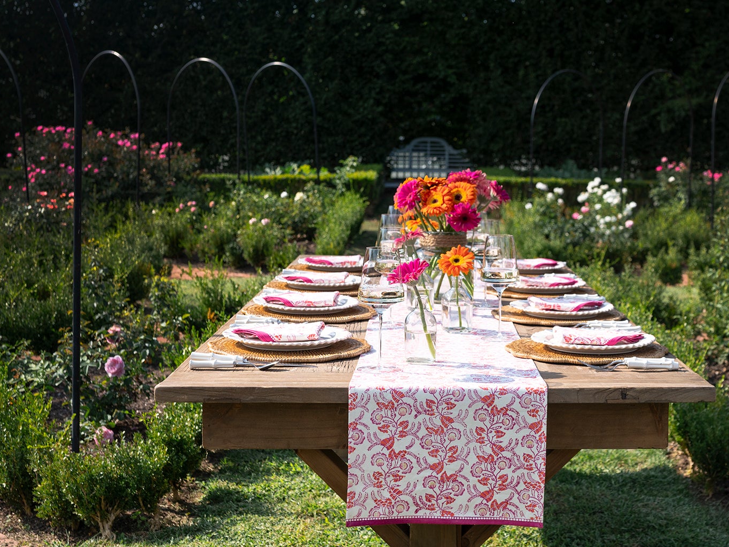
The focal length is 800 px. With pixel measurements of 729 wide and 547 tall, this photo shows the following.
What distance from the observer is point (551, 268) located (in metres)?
3.53

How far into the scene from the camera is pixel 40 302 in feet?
15.3

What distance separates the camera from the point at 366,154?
47.8 ft

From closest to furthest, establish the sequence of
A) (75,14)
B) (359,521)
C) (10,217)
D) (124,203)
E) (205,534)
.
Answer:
(359,521) < (205,534) < (10,217) < (124,203) < (75,14)

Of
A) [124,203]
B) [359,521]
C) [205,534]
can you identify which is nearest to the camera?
[359,521]

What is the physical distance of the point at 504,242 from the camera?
239 centimetres

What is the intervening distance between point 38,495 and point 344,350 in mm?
1359

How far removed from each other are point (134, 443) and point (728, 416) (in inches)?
93.0

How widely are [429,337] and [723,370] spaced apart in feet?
9.87

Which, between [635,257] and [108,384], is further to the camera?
[635,257]

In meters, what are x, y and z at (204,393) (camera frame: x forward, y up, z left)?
(1.82, -0.27, 0.35)

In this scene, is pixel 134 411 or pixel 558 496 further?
pixel 134 411

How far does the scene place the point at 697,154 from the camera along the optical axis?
13.9 m

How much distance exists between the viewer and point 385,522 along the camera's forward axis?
6.07 feet

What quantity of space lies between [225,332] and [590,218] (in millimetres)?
6339

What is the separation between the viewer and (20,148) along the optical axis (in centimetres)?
1131

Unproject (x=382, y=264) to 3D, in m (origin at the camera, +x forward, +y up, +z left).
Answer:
(2.23, 0.03, -0.05)

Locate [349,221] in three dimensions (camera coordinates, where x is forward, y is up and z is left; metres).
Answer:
(7.96, 0.51, 0.15)

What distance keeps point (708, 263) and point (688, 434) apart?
4031 mm

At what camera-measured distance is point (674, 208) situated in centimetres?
894

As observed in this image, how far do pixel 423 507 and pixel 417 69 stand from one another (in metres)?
13.3

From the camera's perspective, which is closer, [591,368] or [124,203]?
[591,368]

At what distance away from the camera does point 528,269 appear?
3.47 m
